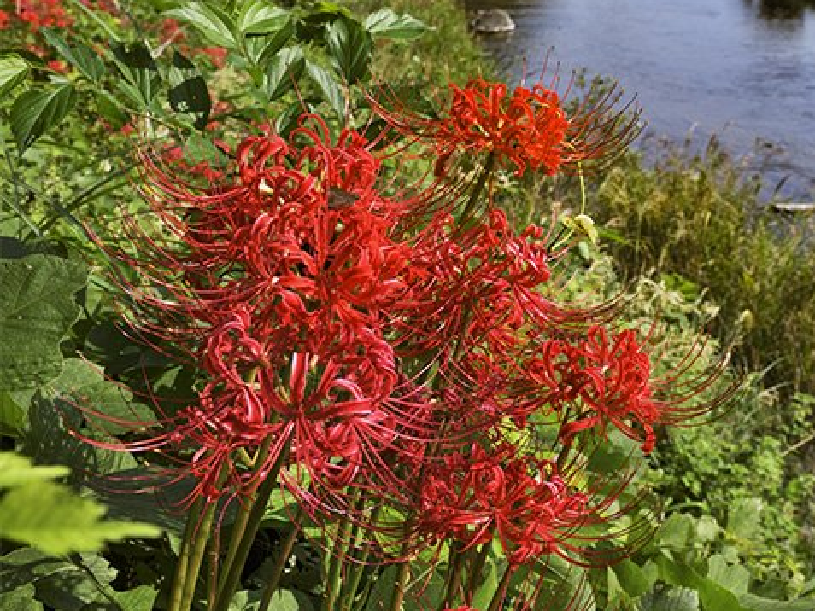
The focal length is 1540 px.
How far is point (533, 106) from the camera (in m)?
1.057
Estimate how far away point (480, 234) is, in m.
1.040
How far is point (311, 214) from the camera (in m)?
0.951
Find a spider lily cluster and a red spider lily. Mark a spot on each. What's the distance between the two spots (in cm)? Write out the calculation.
Spider lily cluster: at (392, 430), depth ≈ 95.5 cm
Red spider lily: at (516, 128), depth ≈ 104.6 cm
Gap in the image plane ≈ 20.9 cm
Depth gap = 104.6 - 95.5 = 9.1 cm
Total distance = √(gap in the image plane² + depth gap²) = √(20.9² + 9.1²) = 22.8 cm
